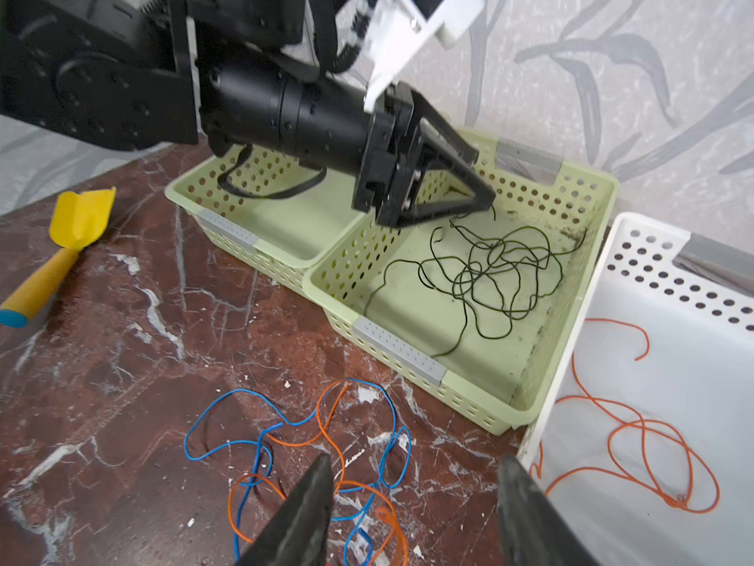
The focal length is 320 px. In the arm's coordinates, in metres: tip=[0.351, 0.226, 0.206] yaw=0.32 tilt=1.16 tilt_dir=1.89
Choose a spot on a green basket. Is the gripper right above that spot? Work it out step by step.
Green basket: at (494, 378)
Where the gripper would land: (415, 528)
Error right in the image ≈ 0.074 m
Error up in the image ≈ 0.110 m
Image right, in the arm's axes = (cos(yaw), sin(yaw)) = (cos(0.32), sin(0.32)) = (0.949, 0.315)
Image up, in the arm's axes = (-sin(yaw), cos(yaw)) = (-0.315, 0.949)
Move = error right × image right + error up × image up = 0.074 × (0.949, 0.315) + 0.110 × (-0.315, 0.949) = (0.036, 0.128) m
New position = tip + move = (0.351, 0.226) + (0.036, 0.128) = (0.387, 0.354) m
Length of the move = √(0.036² + 0.128²) = 0.133 m
Lined up (within 0.02 m)? 0.133 ≥ 0.02, so no
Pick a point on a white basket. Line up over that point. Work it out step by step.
White basket: at (720, 380)
Where the gripper would land: (415, 528)
Error right in the image ≈ 0.291 m
Error up in the image ≈ 0.109 m
Image right, in the arm's axes = (cos(yaw), sin(yaw)) = (cos(0.32), sin(0.32)) = (0.949, 0.315)
Image up, in the arm's axes = (-sin(yaw), cos(yaw)) = (-0.315, 0.949)
Move = error right × image right + error up × image up = 0.291 × (0.949, 0.315) + 0.109 × (-0.315, 0.949) = (0.242, 0.195) m
New position = tip + move = (0.351, 0.226) + (0.242, 0.195) = (0.593, 0.421) m
Length of the move = √(0.242² + 0.195²) = 0.311 m
Lined up already (within 0.02 m)? 0.311 ≥ 0.02, so no
